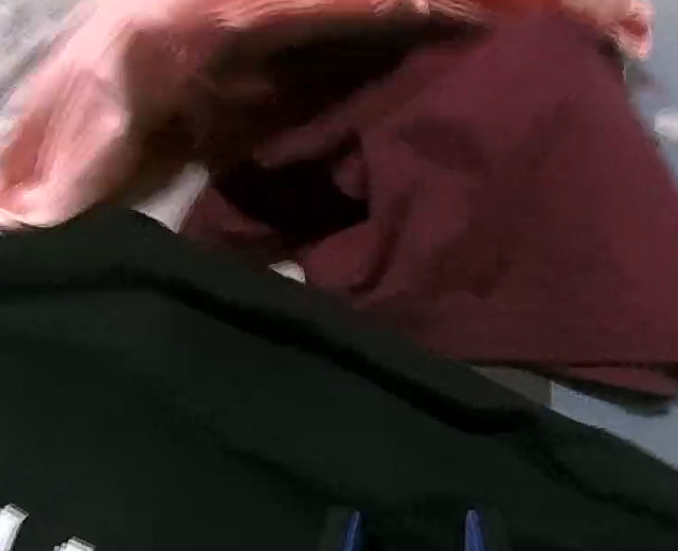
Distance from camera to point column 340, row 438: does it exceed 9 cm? yes
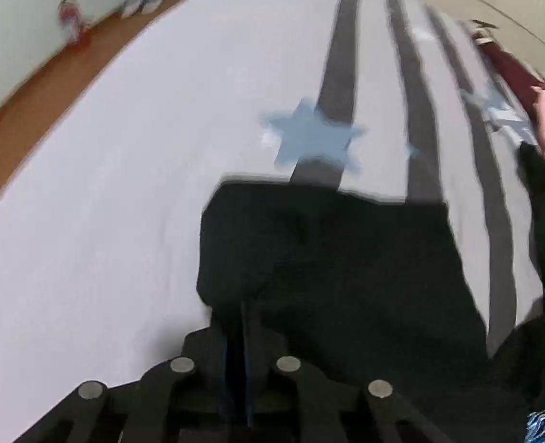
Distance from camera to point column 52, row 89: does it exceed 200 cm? no
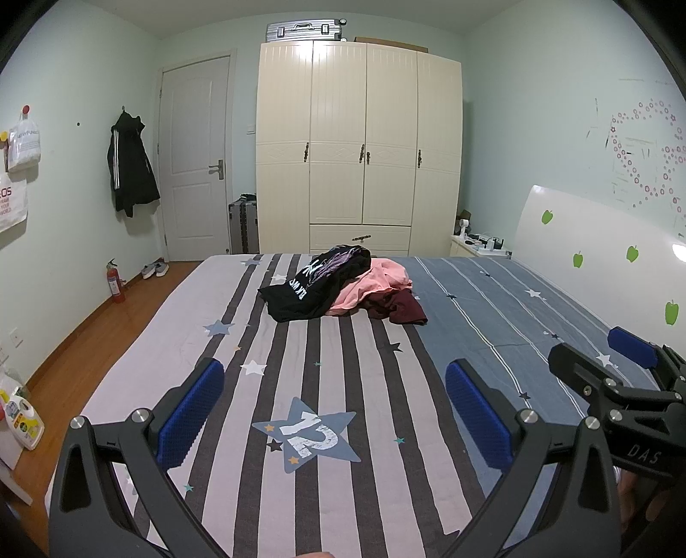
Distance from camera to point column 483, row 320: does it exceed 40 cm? yes
